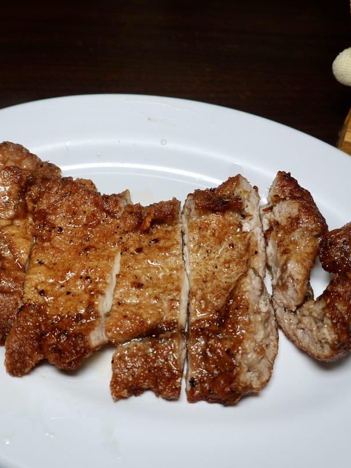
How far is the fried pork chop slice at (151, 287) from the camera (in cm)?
19.7
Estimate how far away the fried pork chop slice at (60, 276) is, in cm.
21.4
